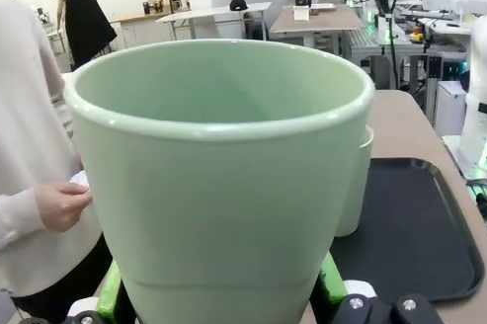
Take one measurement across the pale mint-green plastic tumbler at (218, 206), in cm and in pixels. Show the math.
Physical size ~ 5.7 cm
Edges: (96, 206), (342, 206)
Apparent size = 342 - 96 = 246 px
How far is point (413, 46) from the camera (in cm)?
202.5
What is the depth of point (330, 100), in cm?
9.9
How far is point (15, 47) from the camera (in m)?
0.567
